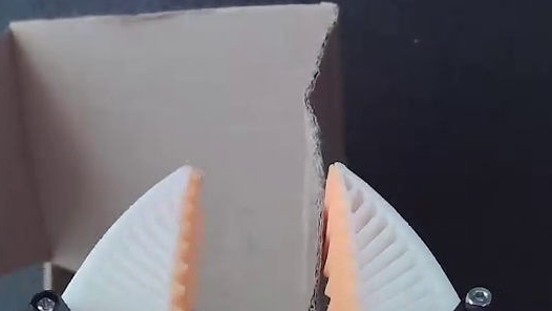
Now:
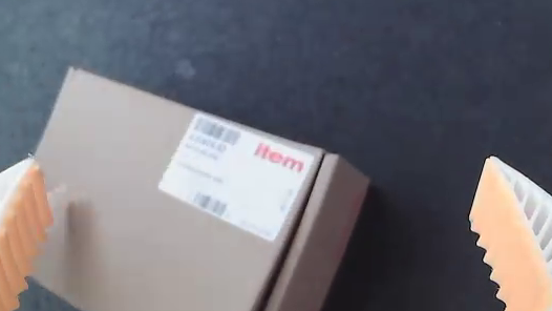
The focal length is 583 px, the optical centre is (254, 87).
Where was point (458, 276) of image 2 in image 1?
out of view
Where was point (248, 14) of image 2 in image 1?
hidden
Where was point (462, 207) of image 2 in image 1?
out of view
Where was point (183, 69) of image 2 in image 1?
hidden
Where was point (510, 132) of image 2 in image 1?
out of view
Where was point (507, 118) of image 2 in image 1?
out of view
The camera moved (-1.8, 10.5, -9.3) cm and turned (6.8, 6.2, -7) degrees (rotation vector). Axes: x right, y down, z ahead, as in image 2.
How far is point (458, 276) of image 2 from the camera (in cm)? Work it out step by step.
Match in image 1: out of view, so can't triangulate
Depth by eye ≈ 30.2 cm
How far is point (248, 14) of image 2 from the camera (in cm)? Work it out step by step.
Match in image 1: hidden, so can't triangulate
Depth by eye ≈ 41.2 cm
